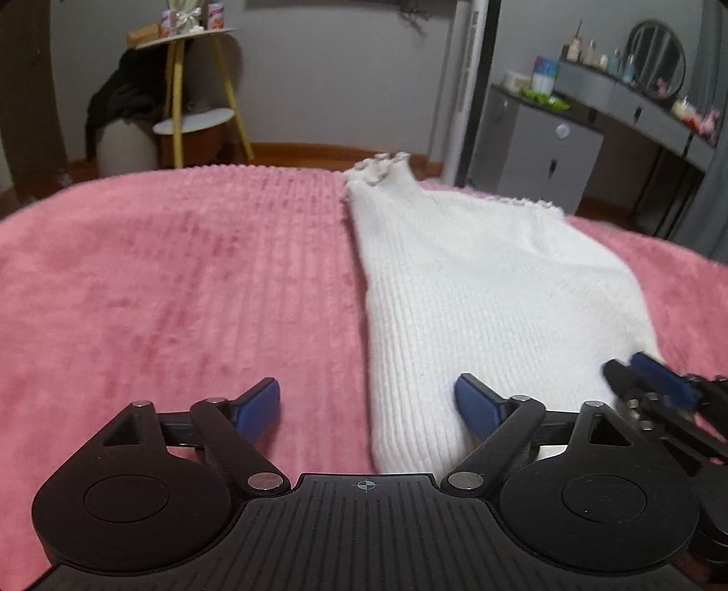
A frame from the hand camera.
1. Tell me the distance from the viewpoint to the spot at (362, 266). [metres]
0.24 m
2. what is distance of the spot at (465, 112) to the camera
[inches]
46 in
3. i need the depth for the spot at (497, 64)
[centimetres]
115 cm
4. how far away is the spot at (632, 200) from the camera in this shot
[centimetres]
152 cm
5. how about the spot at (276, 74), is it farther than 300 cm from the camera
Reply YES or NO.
NO
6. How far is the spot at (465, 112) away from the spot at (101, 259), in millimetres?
1325 mm
